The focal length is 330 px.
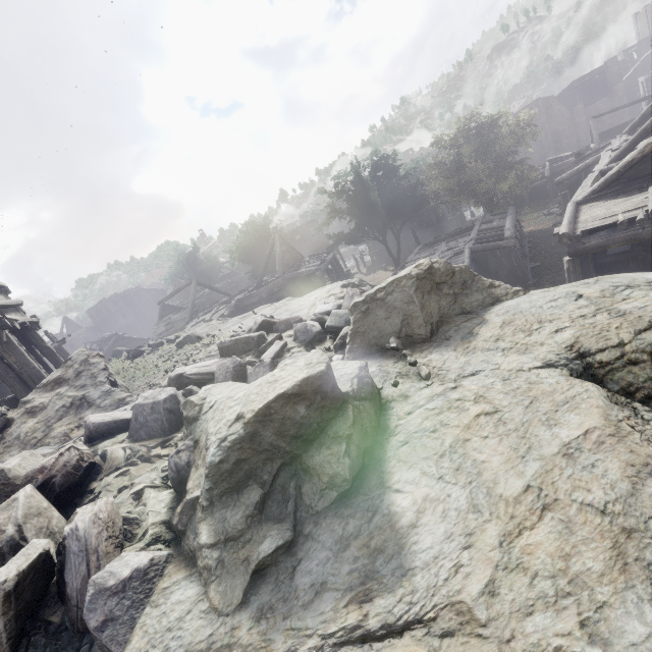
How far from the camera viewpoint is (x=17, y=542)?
2051 millimetres

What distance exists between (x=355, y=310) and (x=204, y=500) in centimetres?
230

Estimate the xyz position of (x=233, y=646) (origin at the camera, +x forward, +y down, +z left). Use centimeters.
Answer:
(138, 136, 39)

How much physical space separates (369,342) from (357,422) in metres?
1.47

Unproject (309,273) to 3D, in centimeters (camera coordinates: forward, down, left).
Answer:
(2427, -391, 125)

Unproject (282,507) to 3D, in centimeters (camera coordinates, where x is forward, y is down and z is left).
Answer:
(187, 105, 25)

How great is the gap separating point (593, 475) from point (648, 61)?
11196 centimetres

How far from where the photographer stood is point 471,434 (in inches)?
72.1

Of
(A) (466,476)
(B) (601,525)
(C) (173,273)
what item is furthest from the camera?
(C) (173,273)

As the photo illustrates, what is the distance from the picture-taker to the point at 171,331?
28016 millimetres

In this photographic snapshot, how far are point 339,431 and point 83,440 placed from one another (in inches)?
128

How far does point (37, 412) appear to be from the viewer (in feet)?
17.7

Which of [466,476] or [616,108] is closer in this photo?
[466,476]

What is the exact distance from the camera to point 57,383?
586 centimetres

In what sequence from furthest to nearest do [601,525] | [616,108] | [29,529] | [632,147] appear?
[616,108] > [632,147] > [29,529] > [601,525]

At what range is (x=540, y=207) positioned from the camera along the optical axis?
36312 millimetres

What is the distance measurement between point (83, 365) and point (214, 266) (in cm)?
6202

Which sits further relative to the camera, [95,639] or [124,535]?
[124,535]

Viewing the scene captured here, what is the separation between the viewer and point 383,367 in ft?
9.98

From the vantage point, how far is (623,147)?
45.0 feet

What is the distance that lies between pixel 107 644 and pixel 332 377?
174cm

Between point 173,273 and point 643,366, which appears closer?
point 643,366

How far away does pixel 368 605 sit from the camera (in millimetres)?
1275
